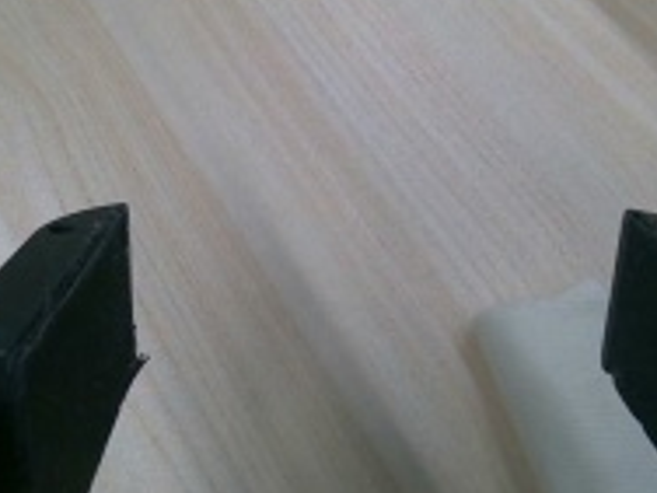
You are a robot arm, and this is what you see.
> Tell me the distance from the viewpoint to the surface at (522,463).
About 13.7 cm.
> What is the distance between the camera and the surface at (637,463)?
About 13.5 cm.
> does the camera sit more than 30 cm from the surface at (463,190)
No.
